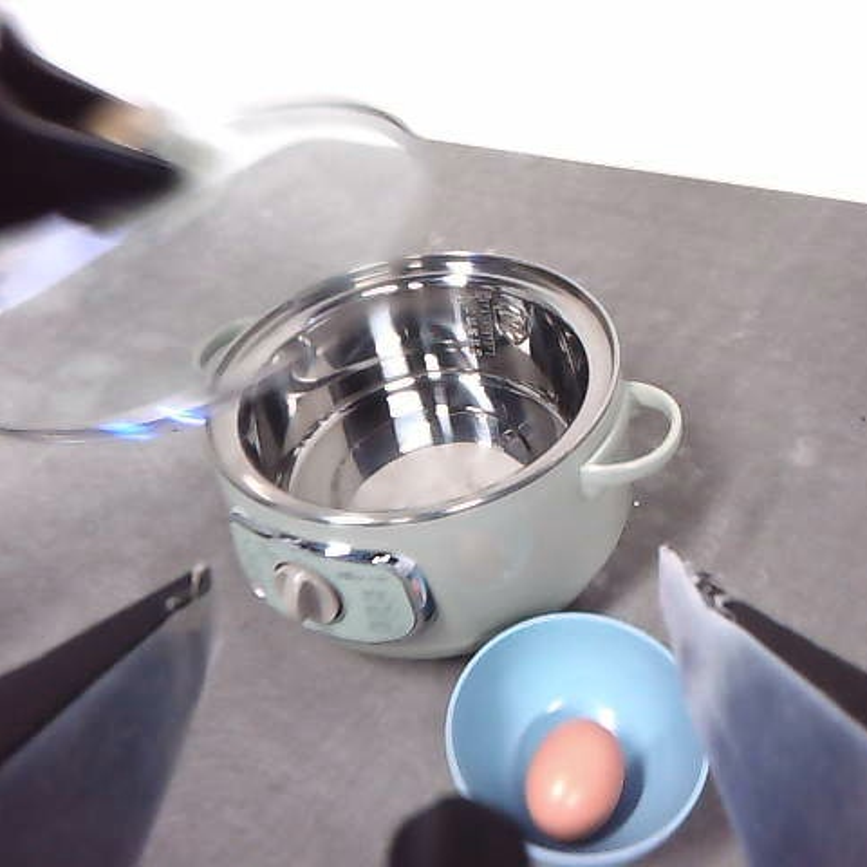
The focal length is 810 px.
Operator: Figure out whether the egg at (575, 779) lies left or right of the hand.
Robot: Pretty sure it's right.
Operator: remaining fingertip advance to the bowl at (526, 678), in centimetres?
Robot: Around 23.0 centimetres to go.
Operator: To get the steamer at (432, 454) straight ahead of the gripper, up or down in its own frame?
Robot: It's down in the gripper's frame.
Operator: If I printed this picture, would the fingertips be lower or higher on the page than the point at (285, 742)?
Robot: In the picture, the fingertips appear higher than the point at (285, 742).
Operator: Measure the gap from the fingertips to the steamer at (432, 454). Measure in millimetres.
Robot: Close to 432 millimetres.
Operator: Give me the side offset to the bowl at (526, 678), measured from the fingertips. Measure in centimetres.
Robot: Just about 4.2 centimetres to the right.
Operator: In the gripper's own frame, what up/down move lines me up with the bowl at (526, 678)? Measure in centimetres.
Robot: It's 19.8 centimetres down.
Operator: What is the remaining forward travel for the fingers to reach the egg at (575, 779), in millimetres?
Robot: That'd be 177 millimetres.
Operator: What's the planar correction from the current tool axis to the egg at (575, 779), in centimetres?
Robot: Move 6.0 centimetres to the right and 21.3 centimetres down.
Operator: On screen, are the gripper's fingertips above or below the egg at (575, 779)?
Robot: In the image, the gripper's fingertips are above the egg at (575, 779).
